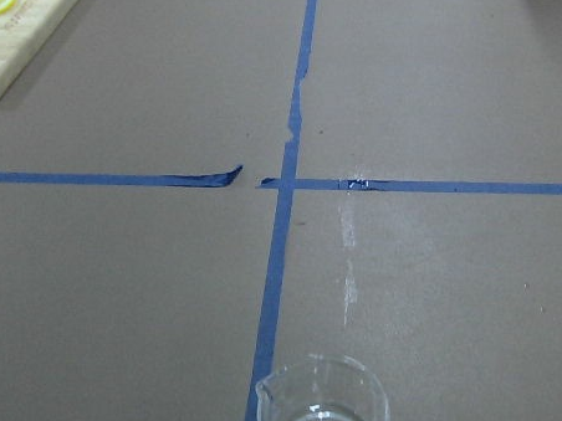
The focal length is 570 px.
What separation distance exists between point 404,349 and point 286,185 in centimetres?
14.6

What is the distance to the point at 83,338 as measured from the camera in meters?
0.312

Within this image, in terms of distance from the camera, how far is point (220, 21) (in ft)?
1.834

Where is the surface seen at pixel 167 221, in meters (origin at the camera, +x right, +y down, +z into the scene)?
(-0.072, 0.007, 0.372)

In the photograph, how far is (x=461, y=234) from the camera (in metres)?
0.350

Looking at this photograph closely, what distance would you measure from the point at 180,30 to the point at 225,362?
14.10 inches

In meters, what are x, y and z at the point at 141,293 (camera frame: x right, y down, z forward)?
(-0.079, 0.048, 0.332)

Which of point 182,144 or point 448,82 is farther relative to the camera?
point 448,82

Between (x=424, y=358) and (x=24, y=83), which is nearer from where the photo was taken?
(x=424, y=358)

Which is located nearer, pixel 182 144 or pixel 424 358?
pixel 424 358

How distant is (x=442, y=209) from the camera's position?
366 millimetres

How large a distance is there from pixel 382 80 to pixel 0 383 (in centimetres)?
34.9

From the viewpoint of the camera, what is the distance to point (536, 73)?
47.3cm

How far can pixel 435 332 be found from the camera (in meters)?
0.300

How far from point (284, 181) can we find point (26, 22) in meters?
0.303

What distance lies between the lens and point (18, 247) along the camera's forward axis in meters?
0.364

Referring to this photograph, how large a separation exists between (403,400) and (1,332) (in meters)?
0.217

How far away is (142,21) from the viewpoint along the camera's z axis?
567mm

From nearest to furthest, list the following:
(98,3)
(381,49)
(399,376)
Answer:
1. (399,376)
2. (381,49)
3. (98,3)

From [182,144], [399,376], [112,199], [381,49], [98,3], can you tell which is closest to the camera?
[399,376]

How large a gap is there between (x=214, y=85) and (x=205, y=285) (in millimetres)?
209

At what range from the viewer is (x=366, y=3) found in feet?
1.889

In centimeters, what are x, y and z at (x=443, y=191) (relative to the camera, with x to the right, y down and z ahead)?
(10.8, -1.3, 37.7)
